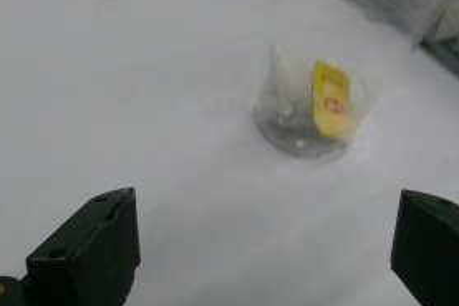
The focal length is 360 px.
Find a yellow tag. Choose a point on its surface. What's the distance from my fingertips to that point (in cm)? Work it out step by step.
Where the fingertips would meet: pixel (261, 214), depth ≈ 11.4 cm
Yellow tag: pixel (332, 80), depth ≈ 16.1 cm
Ahead = object depth - fingertip depth = 16.1 - 11.4 = 4.7 cm
Right of the fingertips ≈ 3.6 cm
Down from the fingertips ≈ -5.7 cm
Distance = √(ahead² + right² + down²) = √(4.7² + 3.6² + (-5.7)²) = 8.2 cm
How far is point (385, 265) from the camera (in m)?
0.141
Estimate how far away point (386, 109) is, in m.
0.190
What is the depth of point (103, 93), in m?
0.176
